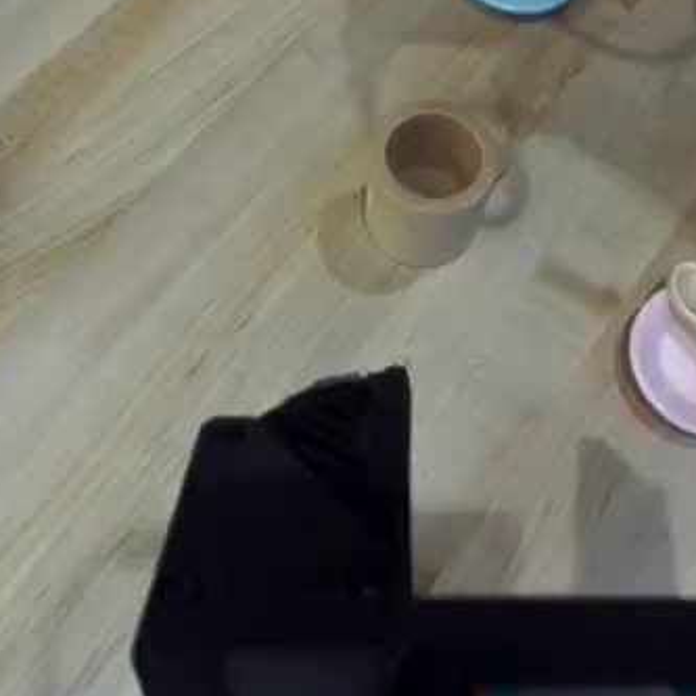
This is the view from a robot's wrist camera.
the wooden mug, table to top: 58mm
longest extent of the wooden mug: 74mm
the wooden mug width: 50mm
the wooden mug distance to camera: 372mm
